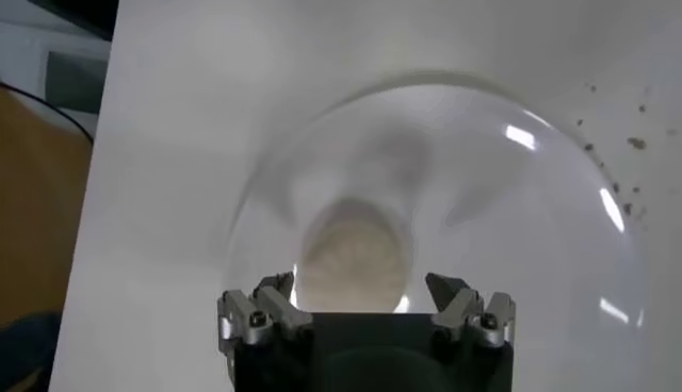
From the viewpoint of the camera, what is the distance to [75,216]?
1.061 meters

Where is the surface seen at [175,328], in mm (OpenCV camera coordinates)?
(-139, 105, 287)

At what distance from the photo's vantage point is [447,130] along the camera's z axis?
27.9 cm

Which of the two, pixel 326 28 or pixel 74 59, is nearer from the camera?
pixel 326 28

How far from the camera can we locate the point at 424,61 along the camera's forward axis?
29.5 cm

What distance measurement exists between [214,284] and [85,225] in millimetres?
117

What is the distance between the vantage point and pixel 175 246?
28.9 cm

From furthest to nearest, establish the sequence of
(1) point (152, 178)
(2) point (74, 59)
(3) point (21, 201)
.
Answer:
(3) point (21, 201) → (2) point (74, 59) → (1) point (152, 178)

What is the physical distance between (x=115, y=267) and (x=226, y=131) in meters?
0.144

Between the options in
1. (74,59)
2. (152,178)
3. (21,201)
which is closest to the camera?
(152,178)

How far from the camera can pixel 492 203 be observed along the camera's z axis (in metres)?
0.285

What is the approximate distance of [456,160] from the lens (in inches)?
11.13

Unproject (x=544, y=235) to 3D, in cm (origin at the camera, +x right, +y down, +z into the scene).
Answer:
(16.2, 2.9, 28.6)

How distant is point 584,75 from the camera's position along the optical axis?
297 mm

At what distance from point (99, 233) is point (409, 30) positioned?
30.8 cm

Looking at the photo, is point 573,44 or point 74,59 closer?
point 573,44

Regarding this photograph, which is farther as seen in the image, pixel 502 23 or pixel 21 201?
pixel 21 201

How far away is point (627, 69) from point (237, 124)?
1.091 ft

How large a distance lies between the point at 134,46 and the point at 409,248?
0.283 meters

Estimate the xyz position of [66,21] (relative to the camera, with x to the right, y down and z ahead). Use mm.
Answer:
(-615, -393, 774)

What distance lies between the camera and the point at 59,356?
0.941 ft

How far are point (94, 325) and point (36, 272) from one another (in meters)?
1.066

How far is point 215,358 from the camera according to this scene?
0.288 metres
